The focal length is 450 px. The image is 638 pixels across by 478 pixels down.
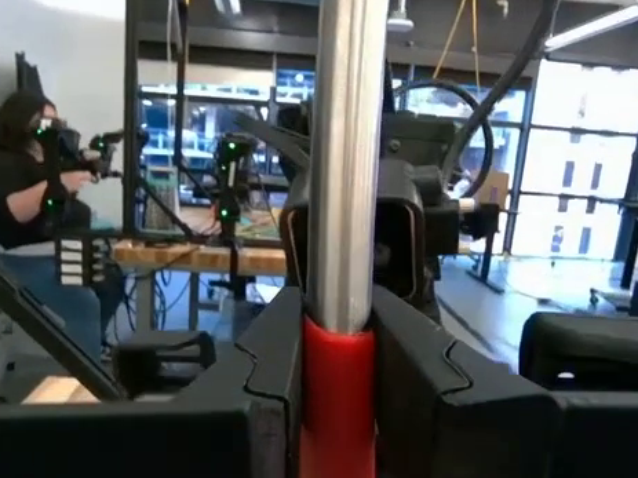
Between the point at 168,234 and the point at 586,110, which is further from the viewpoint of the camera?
the point at 586,110

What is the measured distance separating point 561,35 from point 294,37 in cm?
249.4

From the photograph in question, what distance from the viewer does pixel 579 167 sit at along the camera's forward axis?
478.7 centimetres

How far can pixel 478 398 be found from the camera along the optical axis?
2.29 inches

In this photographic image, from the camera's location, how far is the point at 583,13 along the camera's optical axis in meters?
4.130

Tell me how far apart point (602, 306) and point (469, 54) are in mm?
2591

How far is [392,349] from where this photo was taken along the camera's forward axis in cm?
7.9

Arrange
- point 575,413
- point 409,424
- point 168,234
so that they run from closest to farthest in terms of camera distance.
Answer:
1. point 575,413
2. point 409,424
3. point 168,234

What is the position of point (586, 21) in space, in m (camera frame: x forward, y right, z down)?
(4.159, 2.433, -1.986)

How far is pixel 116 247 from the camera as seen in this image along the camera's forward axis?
1.448m

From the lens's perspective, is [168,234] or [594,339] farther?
[168,234]

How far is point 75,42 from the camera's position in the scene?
7.181 feet

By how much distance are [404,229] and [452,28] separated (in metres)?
4.821

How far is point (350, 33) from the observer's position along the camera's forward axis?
3.17 inches

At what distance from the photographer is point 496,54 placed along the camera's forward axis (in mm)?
4424

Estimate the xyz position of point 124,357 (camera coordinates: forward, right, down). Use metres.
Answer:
(0.175, -0.078, 0.047)

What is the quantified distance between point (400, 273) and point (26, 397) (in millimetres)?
628

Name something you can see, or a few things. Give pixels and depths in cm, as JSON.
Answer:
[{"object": "red handle", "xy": [341, 368], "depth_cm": 8.4}, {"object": "bare metal shaft", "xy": [347, 154], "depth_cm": 8.2}]
